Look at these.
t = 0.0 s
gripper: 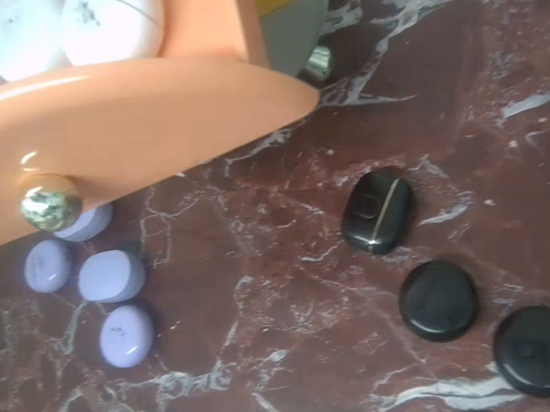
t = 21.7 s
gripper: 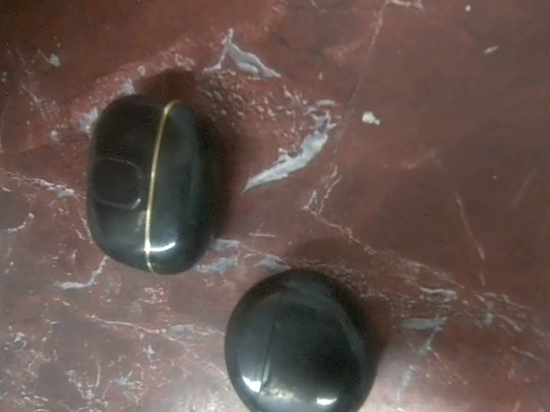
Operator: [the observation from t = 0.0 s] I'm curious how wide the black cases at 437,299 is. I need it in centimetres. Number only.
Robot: 4.9
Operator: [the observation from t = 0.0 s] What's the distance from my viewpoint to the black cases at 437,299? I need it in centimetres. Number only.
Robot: 27.4
